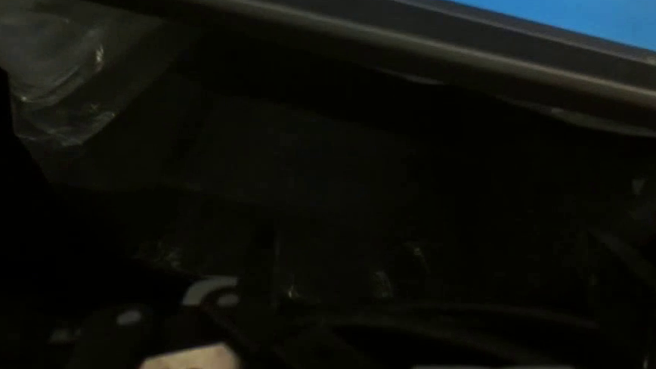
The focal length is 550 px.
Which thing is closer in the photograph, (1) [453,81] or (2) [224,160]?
(1) [453,81]

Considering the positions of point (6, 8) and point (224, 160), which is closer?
point (6, 8)

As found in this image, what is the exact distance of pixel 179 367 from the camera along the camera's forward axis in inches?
4.32

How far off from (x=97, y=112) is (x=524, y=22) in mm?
279

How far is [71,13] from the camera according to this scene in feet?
0.934

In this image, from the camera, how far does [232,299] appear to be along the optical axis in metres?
0.115

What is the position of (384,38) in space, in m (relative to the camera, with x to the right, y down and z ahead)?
(0.021, -0.056, 0.210)

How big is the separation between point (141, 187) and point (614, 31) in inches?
15.64

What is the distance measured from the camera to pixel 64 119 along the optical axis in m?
0.358

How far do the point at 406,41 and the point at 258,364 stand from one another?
14.9cm

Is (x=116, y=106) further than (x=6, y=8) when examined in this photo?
Yes

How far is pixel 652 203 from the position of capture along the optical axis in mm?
298

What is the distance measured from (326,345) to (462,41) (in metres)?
0.152

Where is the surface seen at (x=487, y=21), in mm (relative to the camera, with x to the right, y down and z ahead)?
(63, -64, 217)

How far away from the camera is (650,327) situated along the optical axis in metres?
0.127

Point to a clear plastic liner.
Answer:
(57, 58)

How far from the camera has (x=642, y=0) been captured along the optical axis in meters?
0.233

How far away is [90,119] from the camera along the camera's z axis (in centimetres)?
37.2
